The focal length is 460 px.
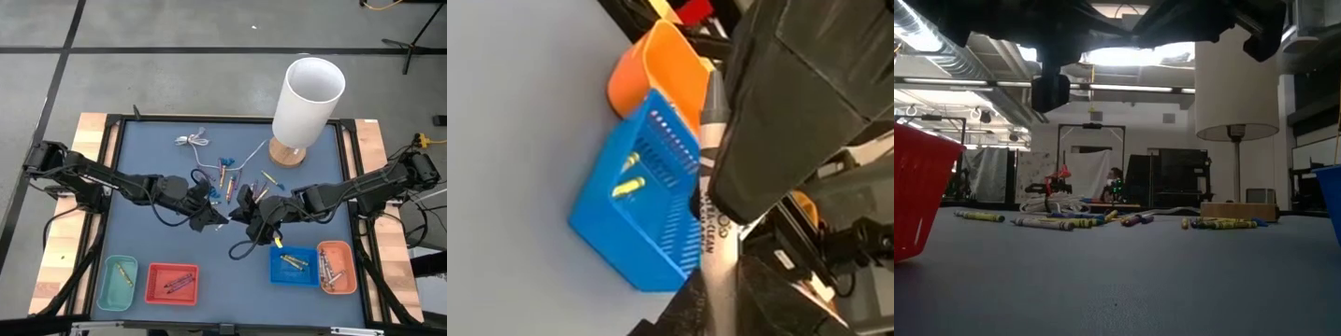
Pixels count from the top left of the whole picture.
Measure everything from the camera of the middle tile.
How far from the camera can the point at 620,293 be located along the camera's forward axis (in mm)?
353

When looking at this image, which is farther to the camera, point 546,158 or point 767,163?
point 546,158

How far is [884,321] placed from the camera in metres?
1.141

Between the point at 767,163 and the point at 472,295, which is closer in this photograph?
the point at 767,163

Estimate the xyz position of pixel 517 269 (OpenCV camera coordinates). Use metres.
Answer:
(-0.096, 0.064, 0.286)

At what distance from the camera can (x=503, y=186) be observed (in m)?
0.302

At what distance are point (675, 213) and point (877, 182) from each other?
146.1 centimetres

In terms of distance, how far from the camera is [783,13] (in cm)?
10.4

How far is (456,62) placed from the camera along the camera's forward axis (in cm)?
31.1

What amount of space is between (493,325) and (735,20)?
70.5cm

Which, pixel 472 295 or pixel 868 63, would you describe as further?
pixel 472 295

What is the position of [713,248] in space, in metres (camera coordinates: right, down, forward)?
(0.009, 0.017, 0.099)

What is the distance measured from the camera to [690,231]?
404 mm

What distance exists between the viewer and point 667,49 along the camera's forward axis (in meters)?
0.491

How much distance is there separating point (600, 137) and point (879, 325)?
102.1 cm

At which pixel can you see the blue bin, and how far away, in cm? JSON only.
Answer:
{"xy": [643, 199], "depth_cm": 42.5}

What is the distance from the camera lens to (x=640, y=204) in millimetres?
417

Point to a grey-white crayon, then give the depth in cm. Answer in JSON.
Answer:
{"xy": [716, 291], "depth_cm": 8.9}

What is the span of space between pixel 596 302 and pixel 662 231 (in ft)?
0.368
